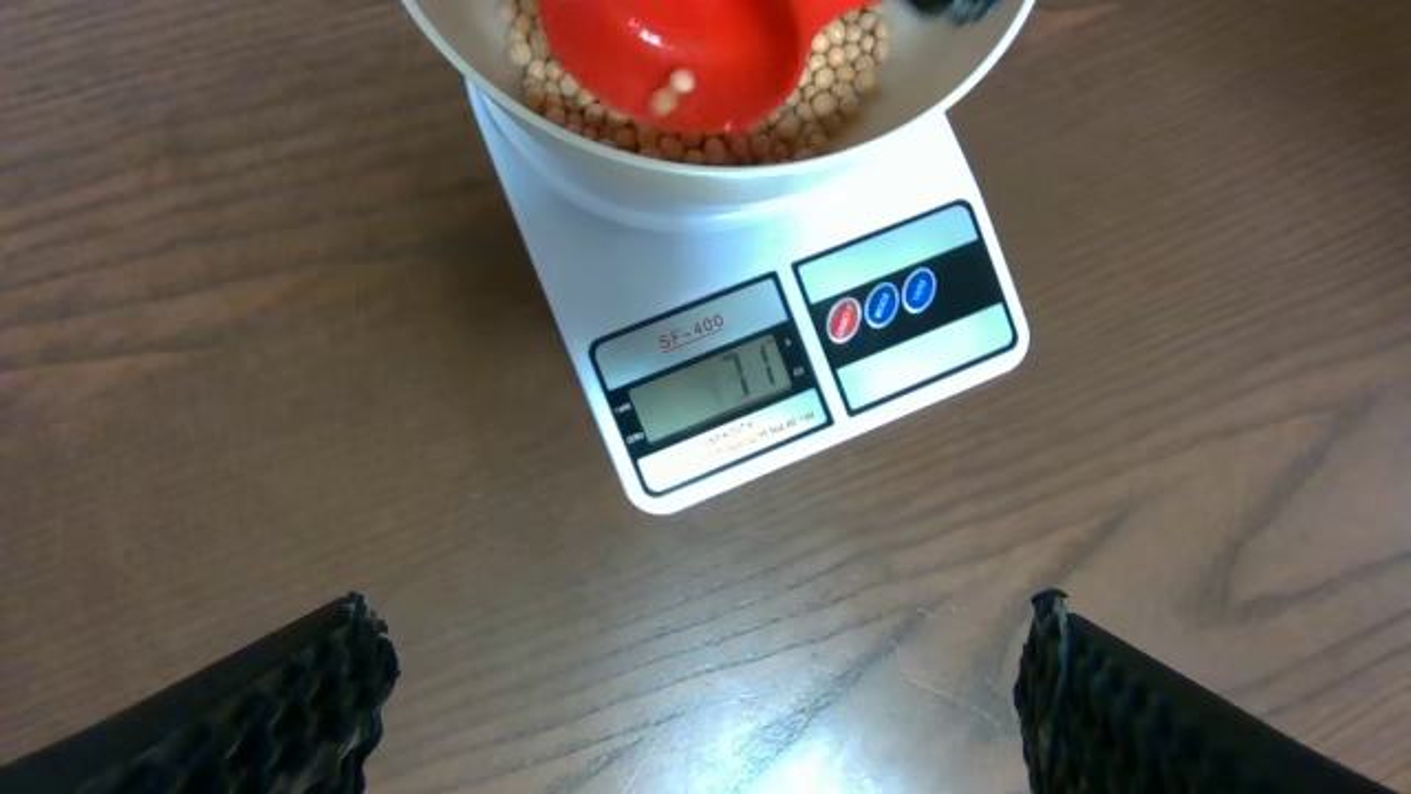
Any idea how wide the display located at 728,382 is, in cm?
1.9 centimeters
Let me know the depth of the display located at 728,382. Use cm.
24.3 centimeters
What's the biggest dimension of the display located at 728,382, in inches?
2.0 inches
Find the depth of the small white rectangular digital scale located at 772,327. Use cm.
24.5 centimeters
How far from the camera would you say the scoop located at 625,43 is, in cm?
20.0 centimeters
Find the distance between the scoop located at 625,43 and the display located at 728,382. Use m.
0.108 meters
